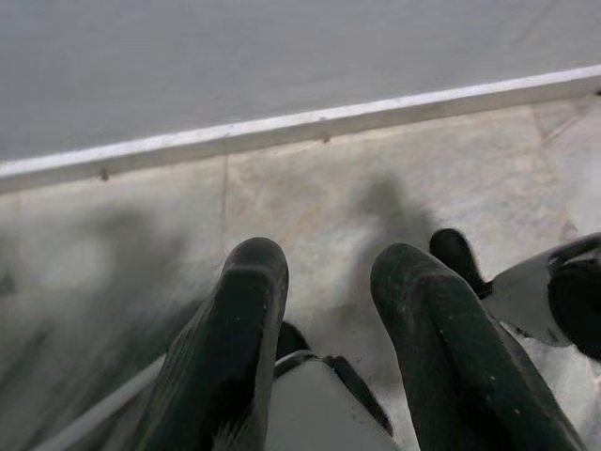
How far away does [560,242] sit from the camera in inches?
26.82

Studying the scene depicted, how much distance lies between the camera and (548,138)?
698 mm

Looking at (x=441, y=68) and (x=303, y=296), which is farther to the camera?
(x=303, y=296)

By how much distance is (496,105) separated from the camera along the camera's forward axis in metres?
0.679

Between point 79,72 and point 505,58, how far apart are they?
52.9 cm

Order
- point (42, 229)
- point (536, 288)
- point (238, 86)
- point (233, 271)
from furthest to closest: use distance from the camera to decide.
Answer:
1. point (42, 229)
2. point (238, 86)
3. point (536, 288)
4. point (233, 271)

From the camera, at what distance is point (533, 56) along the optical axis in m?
0.536

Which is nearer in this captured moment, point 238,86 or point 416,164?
point 238,86

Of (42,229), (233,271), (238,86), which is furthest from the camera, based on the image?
(42,229)

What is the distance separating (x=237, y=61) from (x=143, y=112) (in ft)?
0.489

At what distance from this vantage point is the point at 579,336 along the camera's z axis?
0.333 metres

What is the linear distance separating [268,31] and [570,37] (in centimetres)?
41.2

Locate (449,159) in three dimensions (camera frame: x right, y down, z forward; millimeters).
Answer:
(264, -119, 685)

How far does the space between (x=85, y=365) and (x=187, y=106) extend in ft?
1.525

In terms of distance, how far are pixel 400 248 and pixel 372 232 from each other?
581mm

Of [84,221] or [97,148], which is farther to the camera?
[84,221]

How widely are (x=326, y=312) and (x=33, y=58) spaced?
0.513 m

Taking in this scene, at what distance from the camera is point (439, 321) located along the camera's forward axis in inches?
2.59

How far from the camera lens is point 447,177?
2.238 ft

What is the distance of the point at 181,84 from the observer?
0.429 meters

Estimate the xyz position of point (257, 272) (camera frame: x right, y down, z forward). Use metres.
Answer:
(-0.009, 0.009, 0.076)

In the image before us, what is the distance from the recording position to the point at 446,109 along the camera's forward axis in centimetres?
64.4

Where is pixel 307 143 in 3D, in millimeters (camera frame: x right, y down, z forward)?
(9, -144, 670)
